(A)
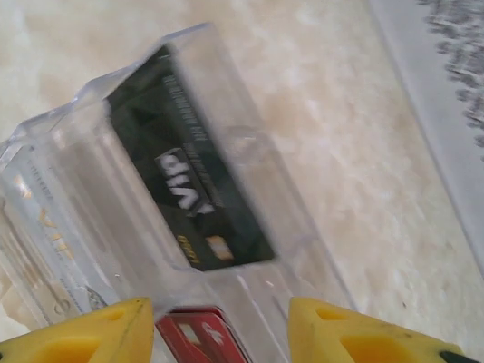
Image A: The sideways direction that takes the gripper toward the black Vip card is left.
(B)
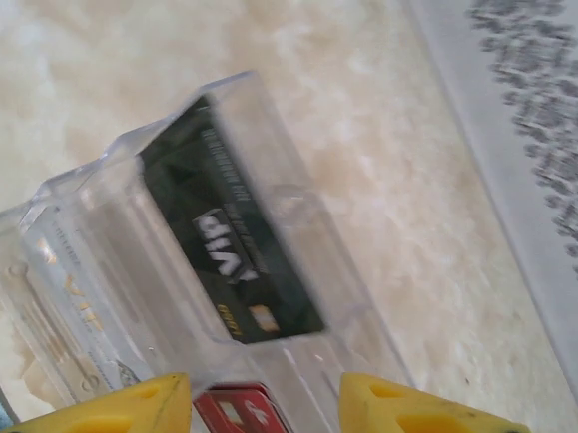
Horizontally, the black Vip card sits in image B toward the left.
